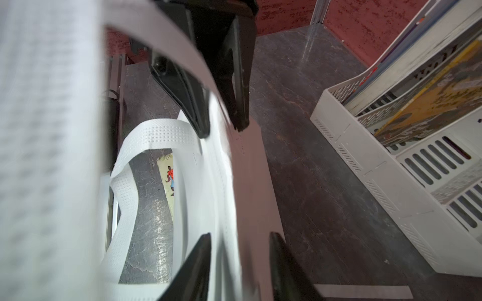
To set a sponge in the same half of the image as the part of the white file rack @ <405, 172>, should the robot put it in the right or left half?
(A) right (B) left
A
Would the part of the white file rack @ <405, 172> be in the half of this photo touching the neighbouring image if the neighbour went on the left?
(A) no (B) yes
A
